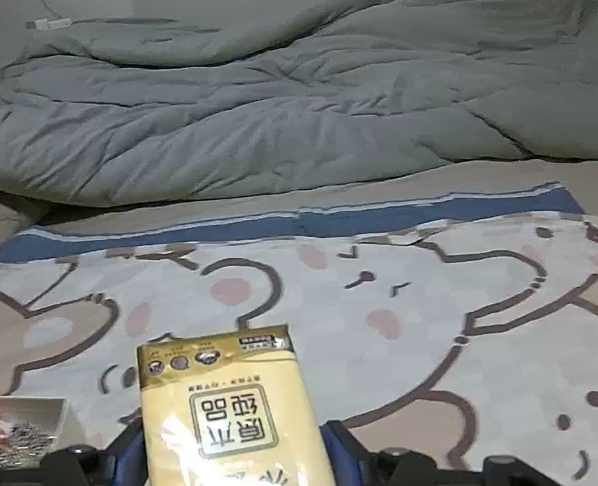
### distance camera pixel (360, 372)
0.413 m

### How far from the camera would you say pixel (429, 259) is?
0.532 m

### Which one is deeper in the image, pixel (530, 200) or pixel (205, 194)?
pixel (205, 194)

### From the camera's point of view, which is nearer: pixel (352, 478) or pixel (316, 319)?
pixel (352, 478)

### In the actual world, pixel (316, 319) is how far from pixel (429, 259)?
0.153 m

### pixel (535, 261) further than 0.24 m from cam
yes

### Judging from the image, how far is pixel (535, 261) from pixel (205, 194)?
0.483 m

